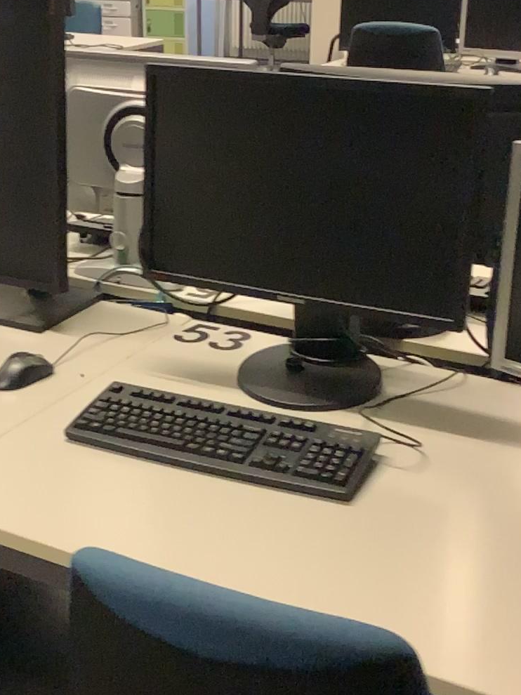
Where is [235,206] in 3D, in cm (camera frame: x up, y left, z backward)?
(23, 4, -181)

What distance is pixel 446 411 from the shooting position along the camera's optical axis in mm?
1806

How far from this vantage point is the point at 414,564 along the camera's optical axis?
1.41m

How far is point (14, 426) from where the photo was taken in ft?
5.71

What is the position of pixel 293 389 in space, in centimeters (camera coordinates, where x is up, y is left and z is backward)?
(-7, -5, -185)

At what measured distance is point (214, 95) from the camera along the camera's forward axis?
1.77 m

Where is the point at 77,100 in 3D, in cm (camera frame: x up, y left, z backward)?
(53, 39, -239)

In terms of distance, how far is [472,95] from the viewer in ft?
5.34

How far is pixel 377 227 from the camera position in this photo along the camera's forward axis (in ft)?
5.64

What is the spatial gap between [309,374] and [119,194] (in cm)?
79

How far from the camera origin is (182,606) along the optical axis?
100cm

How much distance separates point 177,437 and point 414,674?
0.73 m

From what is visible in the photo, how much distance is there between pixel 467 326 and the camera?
1.75 m

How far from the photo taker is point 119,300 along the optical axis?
7.43 ft
